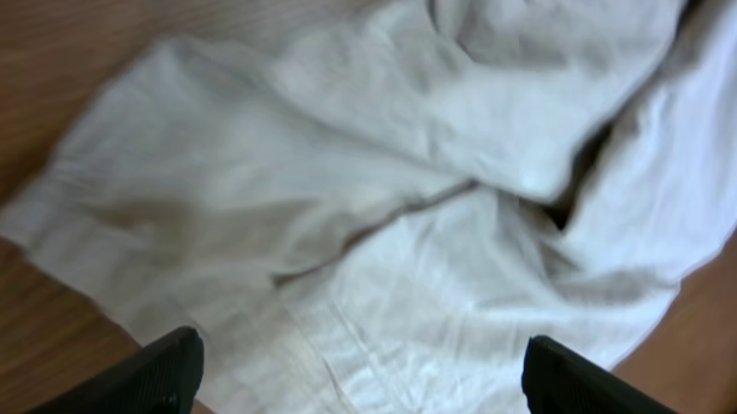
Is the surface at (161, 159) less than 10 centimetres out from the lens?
no
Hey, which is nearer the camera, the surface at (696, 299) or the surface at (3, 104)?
the surface at (3, 104)
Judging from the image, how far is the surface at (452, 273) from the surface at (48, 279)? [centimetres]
approx. 23.0 centimetres
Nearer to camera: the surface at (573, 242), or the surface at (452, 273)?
the surface at (573, 242)
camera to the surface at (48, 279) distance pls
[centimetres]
approx. 19.4 centimetres
